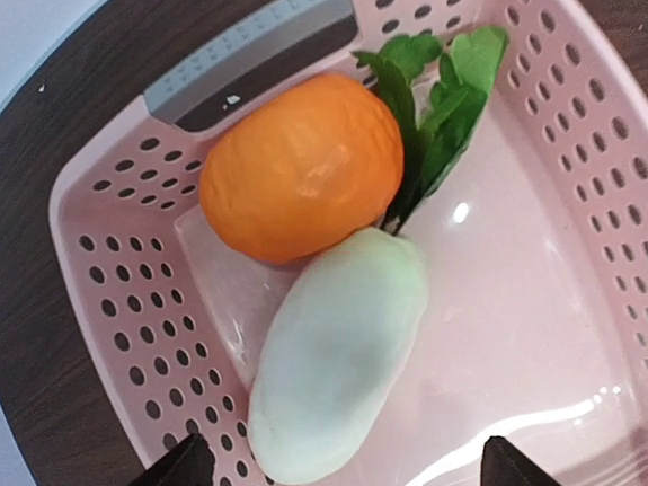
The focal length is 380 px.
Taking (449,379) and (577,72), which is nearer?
(577,72)

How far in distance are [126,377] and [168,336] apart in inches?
1.37

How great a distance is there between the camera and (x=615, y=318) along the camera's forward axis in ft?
0.474

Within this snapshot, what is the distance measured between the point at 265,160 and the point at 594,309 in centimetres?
16.6

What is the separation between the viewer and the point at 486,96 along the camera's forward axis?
0.131 metres

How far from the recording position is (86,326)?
12.4cm

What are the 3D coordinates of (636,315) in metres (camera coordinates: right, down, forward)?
(0.137, 0.030, 0.125)

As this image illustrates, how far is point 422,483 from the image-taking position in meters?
0.168

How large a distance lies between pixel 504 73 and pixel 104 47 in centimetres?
28.4

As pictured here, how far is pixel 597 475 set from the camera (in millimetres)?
143

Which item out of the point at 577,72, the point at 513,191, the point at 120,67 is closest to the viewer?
the point at 577,72

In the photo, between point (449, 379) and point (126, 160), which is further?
point (449, 379)

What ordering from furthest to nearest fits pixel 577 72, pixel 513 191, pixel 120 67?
pixel 120 67, pixel 513 191, pixel 577 72

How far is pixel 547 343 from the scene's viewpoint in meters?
0.157

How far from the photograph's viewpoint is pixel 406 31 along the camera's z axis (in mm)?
135

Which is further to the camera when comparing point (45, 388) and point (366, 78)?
point (45, 388)

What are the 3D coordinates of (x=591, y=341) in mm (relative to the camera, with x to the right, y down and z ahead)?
(132, 47, 151)

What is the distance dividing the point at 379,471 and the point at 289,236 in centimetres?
13.6

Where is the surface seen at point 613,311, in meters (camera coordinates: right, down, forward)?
(0.141, 0.032, 0.145)

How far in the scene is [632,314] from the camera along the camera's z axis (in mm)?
128

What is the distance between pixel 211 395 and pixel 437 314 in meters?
0.115

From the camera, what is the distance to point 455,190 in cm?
17.2

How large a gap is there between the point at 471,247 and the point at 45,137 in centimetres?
32.8
